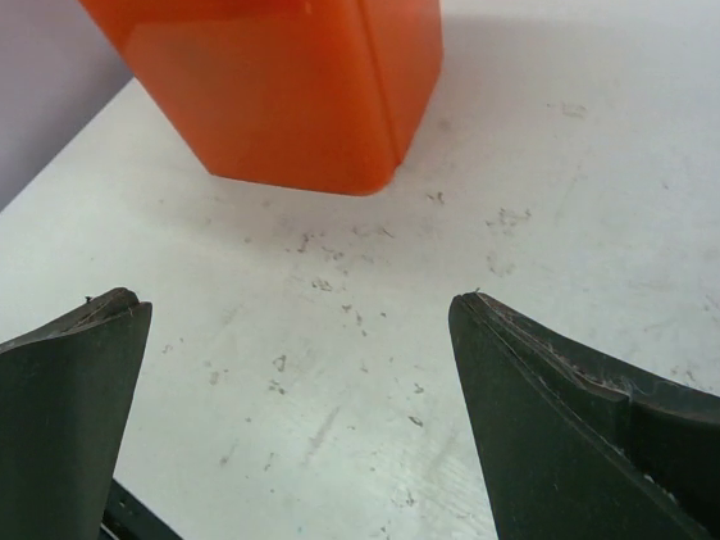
How far is the orange bottle in front of your fingers, counting only the gripper's forward direction (cm)? A rough figure will do.
Answer: 29 centimetres forward.
Is it a move to the right to line the TCP up with the orange bottle?
Answer: No.
